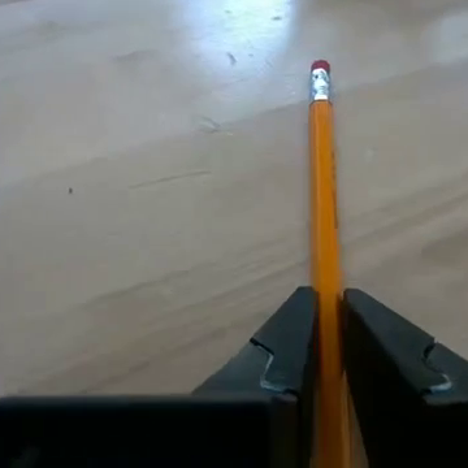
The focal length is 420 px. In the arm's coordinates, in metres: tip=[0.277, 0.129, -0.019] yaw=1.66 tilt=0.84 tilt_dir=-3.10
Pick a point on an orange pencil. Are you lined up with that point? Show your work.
Orange pencil: at (330, 428)
Spot straight below the gripper: (336, 311)
Offset right in the image ≈ -0.003 m
Offset up in the image ≈ -0.028 m
Image right, in the arm's axes = (cos(yaw), sin(yaw)) = (cos(1.66), sin(1.66)) = (-0.089, 0.996)
Image up, in the arm's axes = (-sin(yaw), cos(yaw)) = (-0.996, -0.089)
Move = offset right × image right + offset up × image up = -0.003 × (-0.089, 0.996) + (-0.028) × (-0.996, -0.089) = (0.028, 0.000) m
Goal = tip + move = (0.277, 0.129) + (0.028, 0.000) = (0.305, 0.129) m
Length of the move = √(0.028² + 0.000²) = 0.028 m
Lined up (within 0.02 m)? 0.028 ≥ 0.02, so no
